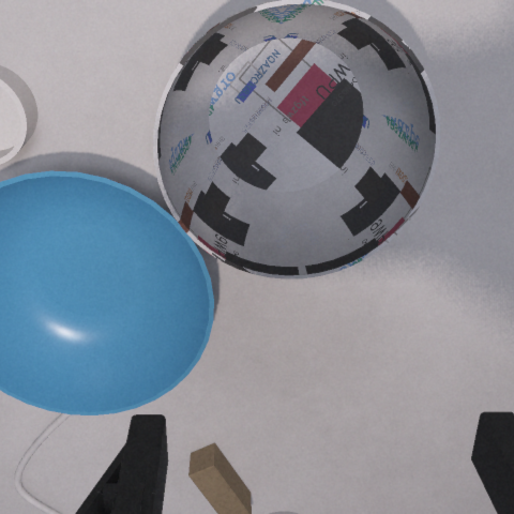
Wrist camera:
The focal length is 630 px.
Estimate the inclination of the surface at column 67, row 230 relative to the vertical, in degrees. 89°
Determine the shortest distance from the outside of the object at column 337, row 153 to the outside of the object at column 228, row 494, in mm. 194mm
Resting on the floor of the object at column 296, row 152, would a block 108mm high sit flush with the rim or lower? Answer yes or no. No
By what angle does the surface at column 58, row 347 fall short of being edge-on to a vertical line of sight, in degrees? 49°
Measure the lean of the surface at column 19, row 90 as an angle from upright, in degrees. 1°
